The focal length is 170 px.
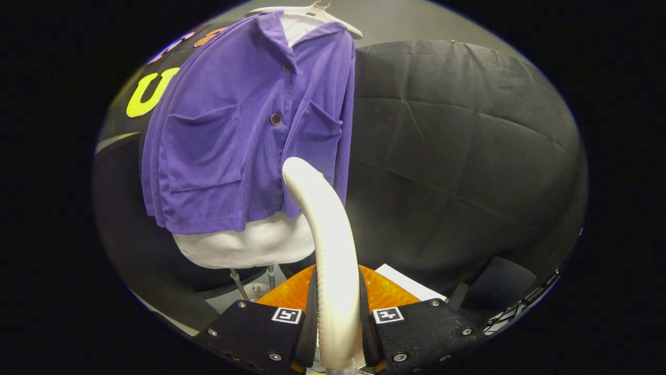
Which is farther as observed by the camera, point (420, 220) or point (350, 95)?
point (420, 220)

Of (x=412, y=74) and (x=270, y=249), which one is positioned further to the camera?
(x=412, y=74)

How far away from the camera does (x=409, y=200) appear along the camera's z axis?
662 mm

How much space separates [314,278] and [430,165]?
24.92 inches

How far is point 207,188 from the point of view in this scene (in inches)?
8.58

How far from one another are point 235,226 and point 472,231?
0.734 m

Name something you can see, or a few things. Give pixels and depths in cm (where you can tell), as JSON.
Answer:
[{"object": "garment steamer", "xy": [325, 228]}, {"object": "white garment", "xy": [250, 244], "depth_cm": 29.0}, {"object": "white sheet", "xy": [411, 284]}, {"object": "purple button-up shirt", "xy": [245, 125], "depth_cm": 21.8}, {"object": "white hanger", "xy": [307, 12]}]

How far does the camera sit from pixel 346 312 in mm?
80

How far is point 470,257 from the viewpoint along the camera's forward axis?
1.606 feet

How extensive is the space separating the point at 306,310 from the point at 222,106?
0.993 ft

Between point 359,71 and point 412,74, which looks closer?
point 412,74

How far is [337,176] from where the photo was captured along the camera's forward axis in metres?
0.381

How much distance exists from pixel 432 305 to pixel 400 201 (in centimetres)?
66.5

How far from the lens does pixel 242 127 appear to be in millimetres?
217

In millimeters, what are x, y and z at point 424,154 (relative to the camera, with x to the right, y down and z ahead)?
(339, -179, 591)

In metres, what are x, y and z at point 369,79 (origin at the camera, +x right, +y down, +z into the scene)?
(0.166, -0.690, 0.695)

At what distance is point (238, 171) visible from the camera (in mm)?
233

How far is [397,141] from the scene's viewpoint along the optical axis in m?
0.664
